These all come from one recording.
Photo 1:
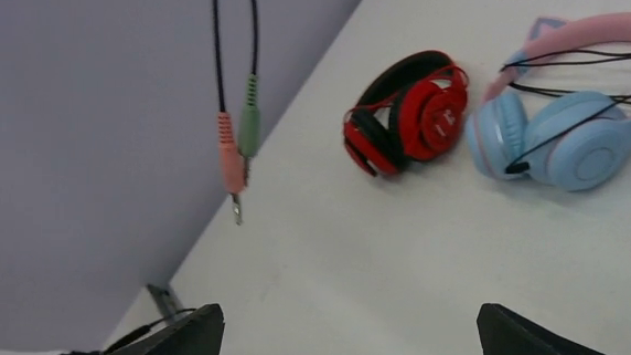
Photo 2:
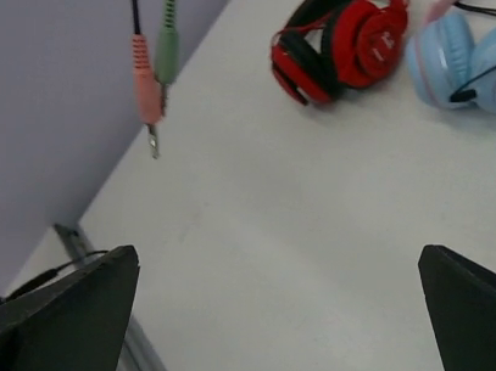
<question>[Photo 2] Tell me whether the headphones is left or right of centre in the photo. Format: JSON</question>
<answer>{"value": "right"}</answer>
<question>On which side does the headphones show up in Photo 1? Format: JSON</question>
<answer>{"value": "right"}</answer>
